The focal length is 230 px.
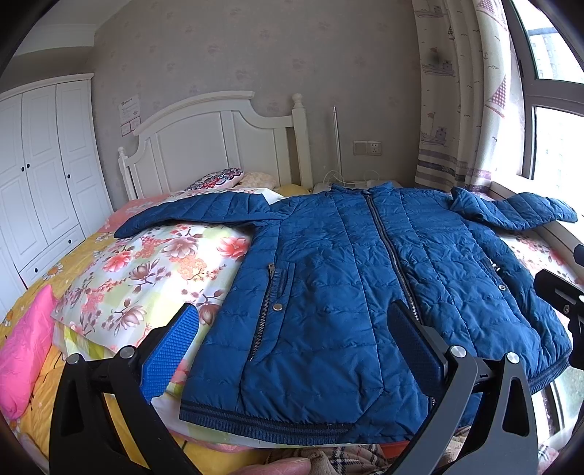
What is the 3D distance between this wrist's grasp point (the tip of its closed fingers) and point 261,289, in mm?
202

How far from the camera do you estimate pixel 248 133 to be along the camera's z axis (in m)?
1.235

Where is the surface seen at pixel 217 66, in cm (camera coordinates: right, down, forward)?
(-48.5, -111.2, 105.5)

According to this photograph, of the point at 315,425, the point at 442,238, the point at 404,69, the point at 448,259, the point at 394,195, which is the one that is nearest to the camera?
the point at 315,425

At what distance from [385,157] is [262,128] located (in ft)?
2.471

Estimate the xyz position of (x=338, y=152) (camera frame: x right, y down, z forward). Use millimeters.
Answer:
(259, -509, 1211)

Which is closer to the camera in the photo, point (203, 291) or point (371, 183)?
point (203, 291)

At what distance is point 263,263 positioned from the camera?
1.233 feet

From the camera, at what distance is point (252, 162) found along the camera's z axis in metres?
1.323

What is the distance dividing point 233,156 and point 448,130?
4.032ft

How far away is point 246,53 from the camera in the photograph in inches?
39.40

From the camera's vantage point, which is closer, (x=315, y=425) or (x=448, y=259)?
(x=315, y=425)

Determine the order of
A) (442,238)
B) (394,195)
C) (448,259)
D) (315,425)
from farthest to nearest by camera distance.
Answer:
1. (394,195)
2. (442,238)
3. (448,259)
4. (315,425)

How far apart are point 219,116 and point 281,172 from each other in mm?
547

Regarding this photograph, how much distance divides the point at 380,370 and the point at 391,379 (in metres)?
0.015

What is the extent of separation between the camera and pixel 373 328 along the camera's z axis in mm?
221

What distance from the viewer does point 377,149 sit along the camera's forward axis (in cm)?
120.6

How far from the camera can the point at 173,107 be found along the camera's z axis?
116.5cm

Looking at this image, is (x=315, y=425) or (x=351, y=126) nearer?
(x=315, y=425)

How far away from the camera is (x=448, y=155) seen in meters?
0.833

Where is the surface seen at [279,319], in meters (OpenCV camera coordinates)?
(-0.017, 0.096, 0.264)

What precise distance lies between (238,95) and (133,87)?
1.021m

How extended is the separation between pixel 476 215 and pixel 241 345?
527 millimetres

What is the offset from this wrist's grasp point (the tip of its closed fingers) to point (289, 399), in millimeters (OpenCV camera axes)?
(-3, 107, 35)

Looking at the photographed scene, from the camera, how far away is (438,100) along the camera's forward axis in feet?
2.474

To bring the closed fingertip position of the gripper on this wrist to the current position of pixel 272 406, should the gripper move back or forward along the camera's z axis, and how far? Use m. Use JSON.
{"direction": "forward", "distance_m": 0.031}

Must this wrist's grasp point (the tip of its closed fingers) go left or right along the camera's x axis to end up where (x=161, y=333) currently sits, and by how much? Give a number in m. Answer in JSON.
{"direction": "left", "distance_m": 0.056}
